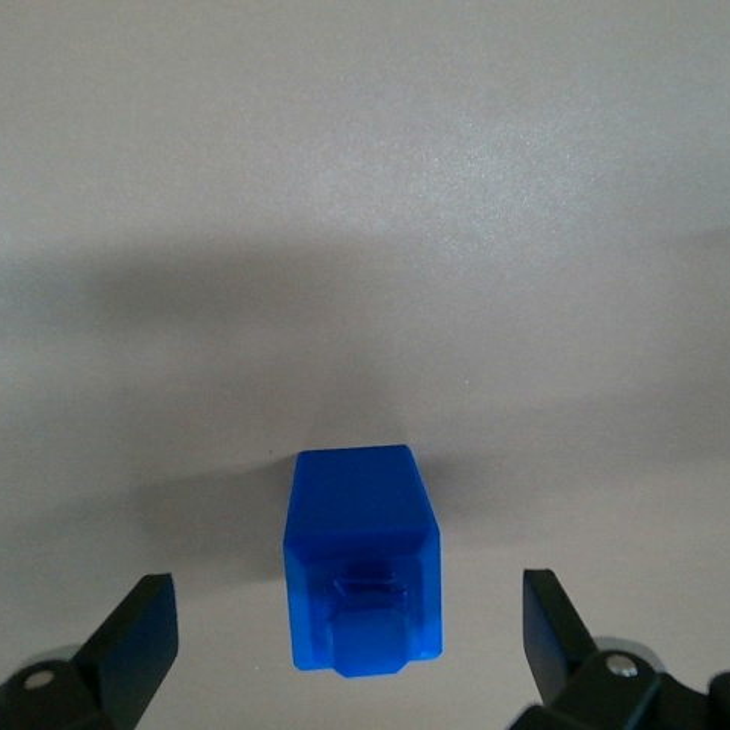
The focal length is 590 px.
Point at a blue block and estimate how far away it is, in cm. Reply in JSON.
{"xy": [362, 528], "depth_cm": 17.2}
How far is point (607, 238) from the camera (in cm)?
22.6
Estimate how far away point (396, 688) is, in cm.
26.1
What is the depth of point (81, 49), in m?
0.198
